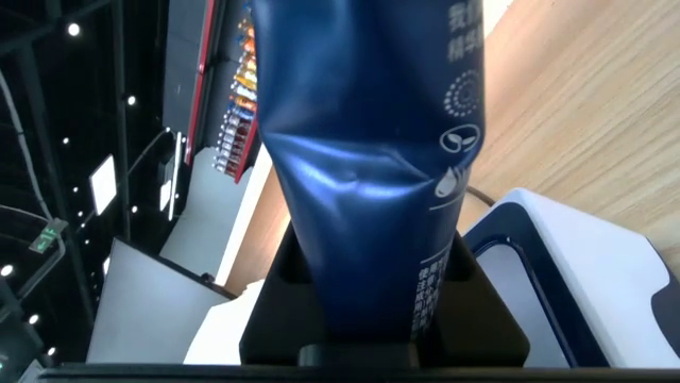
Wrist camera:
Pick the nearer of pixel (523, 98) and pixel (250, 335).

Comparing pixel (523, 98) and pixel (250, 335), the smaller distance from the camera belongs to pixel (250, 335).

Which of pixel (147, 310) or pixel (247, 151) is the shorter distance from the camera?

Of pixel (147, 310) and pixel (247, 151), nearest the camera position is pixel (147, 310).

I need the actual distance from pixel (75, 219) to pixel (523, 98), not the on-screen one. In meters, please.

distance from pixel (75, 219) to pixel (523, 98) is roughly 4.086 m

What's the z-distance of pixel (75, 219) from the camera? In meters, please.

The picture puts pixel (75, 219) at a depth of 3.345 m.

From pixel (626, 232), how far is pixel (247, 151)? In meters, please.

The estimated distance from pixel (247, 151) to pixel (626, 232) is 2.098 m.

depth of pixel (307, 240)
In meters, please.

The distance between the lens and pixel (307, 240) is 0.060 m.

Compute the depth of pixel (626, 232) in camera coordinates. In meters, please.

From the lens, pixel (626, 232) is about 0.137 m away.

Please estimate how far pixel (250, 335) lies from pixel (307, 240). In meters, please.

Going straight from pixel (250, 335) to pixel (307, 240) covers 0.024 m.

